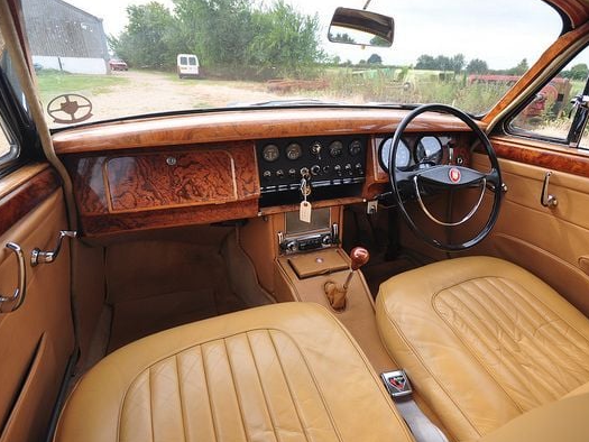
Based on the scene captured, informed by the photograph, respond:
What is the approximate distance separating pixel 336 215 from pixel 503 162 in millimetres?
888

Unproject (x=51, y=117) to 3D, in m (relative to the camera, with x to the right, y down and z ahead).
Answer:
(-0.92, -0.39, 1.40)

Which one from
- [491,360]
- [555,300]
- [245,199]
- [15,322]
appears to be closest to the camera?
[15,322]

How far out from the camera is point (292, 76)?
186 cm

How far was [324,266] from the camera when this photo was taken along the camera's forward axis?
176 centimetres

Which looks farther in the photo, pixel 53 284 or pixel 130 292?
pixel 130 292

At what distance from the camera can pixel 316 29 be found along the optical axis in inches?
71.4

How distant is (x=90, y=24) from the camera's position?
4.54 feet

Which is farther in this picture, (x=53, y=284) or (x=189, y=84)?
(x=189, y=84)

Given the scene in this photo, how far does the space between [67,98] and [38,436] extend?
116cm

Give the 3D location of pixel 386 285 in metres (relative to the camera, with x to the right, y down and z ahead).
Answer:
(0.35, 0.25, 1.41)

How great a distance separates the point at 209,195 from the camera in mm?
1629

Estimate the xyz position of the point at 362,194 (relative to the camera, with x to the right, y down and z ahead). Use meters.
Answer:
(0.36, -0.14, 1.94)

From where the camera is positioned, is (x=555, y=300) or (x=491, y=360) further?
(x=555, y=300)

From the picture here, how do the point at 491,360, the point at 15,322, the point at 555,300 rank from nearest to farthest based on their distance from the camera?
1. the point at 15,322
2. the point at 491,360
3. the point at 555,300

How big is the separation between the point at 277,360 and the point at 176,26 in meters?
1.37

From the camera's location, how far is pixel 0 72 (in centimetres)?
112

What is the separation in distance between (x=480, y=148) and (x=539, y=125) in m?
0.29

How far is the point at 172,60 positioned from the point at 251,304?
1277 mm

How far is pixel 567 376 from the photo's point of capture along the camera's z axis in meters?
1.06

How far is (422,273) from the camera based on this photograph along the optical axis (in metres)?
1.45

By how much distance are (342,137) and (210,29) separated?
2.50 ft

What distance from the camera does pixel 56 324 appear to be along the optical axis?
125 cm
